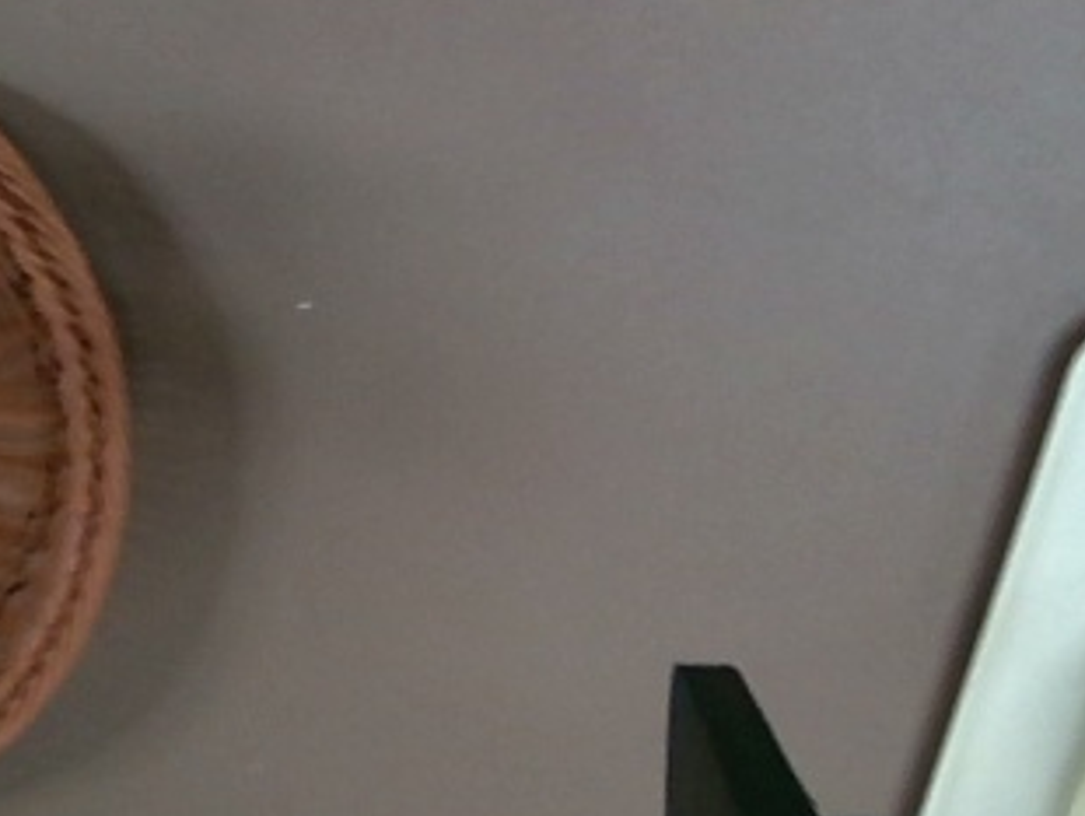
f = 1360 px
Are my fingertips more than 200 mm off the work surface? Yes
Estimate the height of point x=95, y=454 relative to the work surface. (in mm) It's 58 mm up.
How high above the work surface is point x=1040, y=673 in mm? It's 0 mm up.
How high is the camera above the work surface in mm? The camera is at 487 mm.
